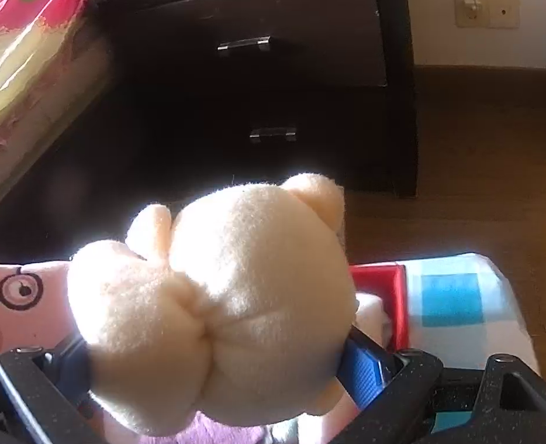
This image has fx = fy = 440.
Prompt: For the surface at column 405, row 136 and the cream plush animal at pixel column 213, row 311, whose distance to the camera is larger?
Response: The surface at column 405, row 136

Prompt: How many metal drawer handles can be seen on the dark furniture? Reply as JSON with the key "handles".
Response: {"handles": 2}

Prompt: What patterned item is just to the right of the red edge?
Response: A blue and white checked cloth

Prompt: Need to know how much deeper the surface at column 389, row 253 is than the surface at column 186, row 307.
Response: About 24.9 in

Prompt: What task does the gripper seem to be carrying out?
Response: Picking up or putting away a soft toy

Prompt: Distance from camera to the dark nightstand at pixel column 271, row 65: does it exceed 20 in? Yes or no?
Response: Yes

